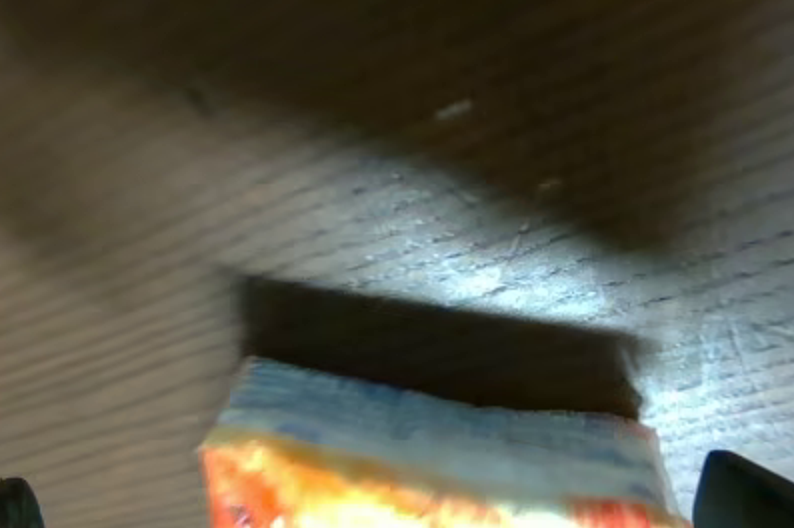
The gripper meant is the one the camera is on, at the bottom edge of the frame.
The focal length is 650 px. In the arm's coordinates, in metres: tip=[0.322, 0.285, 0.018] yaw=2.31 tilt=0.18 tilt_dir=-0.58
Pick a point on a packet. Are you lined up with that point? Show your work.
Packet: pixel (431, 521)
Where the gripper would land: (350, 523)
Offset right in the picture ≈ 0.011 m
Offset up in the picture ≈ 0.002 m
Picture right, in the arm's axes = (cos(yaw), sin(yaw)) = (cos(2.31), sin(2.31)) = (-0.674, 0.739)
Picture up, in the arm's axes = (-sin(yaw), cos(yaw)) = (-0.739, -0.674)
Move = offset right × picture right + offset up × picture up = 0.011 × (-0.674, 0.739) + 0.002 × (-0.739, -0.674) = (-0.009, 0.007) m
Target = tip + move = (0.322, 0.285) + (-0.009, 0.007) = (0.313, 0.292) m
Distance to move = √((-0.009)² + 0.007²) = 0.011 m
Lined up (within 0.02 m)? 0.011 < 0.02, so yes
